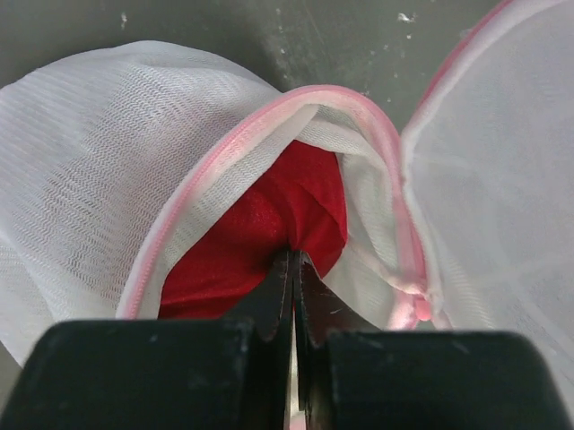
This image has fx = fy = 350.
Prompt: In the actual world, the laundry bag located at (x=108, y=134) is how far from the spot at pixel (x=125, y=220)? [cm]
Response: 3.2 cm

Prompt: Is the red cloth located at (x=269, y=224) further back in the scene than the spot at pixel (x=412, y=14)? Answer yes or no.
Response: no

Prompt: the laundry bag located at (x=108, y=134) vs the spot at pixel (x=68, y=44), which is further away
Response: the spot at pixel (x=68, y=44)

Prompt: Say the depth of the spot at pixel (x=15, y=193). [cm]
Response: 12.0 cm

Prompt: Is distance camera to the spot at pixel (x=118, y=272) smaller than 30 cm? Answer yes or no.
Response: yes

